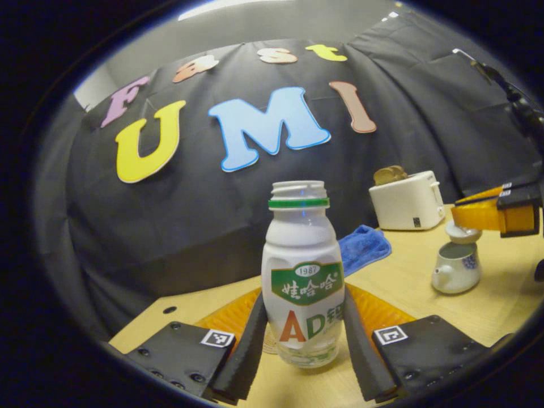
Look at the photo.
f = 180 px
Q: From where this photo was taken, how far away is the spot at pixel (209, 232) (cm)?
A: About 54.8 cm.
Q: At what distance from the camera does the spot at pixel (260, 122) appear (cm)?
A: About 55.9 cm.
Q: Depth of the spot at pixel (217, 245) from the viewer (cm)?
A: About 55.1 cm.
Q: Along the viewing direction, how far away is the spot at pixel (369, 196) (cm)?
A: About 59.4 cm.
